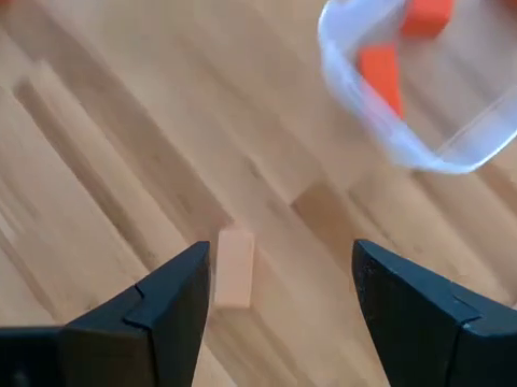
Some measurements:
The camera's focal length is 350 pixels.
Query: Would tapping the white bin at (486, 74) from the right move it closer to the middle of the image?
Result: yes
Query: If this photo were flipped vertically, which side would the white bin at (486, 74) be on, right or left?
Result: right
